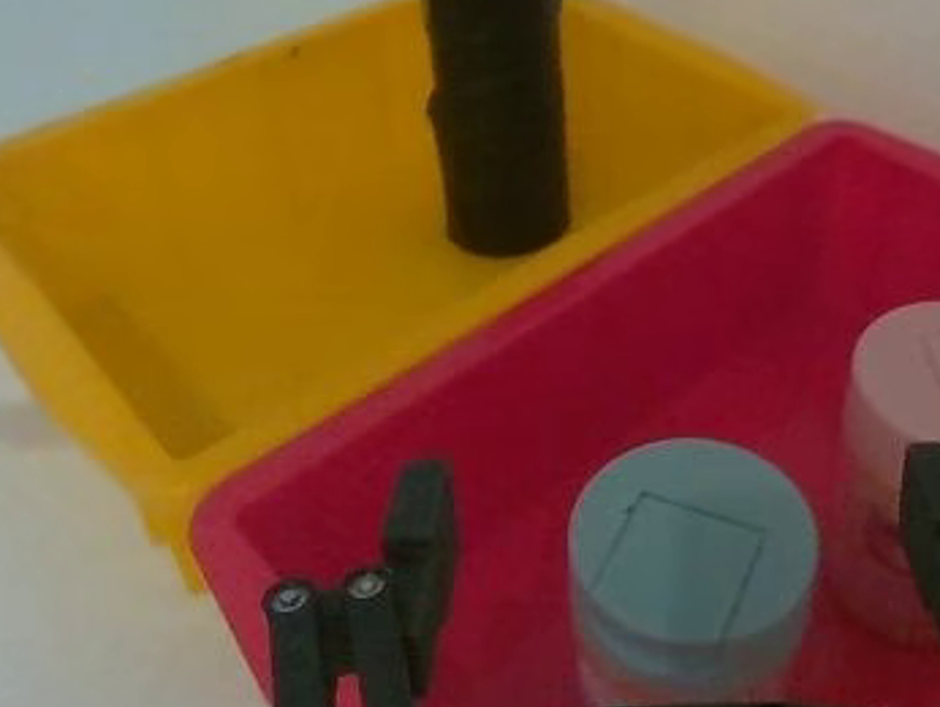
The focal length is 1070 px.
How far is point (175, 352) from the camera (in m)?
0.36
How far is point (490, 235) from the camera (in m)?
0.39
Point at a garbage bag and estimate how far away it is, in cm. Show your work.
Pixel: (490, 25)
Edges: (429, 15), (562, 12)
Size in the image = sqrt((562 - 429)^2 + (15 - 12)^2) = 133 px
Actual size: about 4.1 cm
Distance = focal length * actual size / size in the image = 1070 * 4.1 / 133 = 33.0 cm
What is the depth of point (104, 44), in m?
0.52
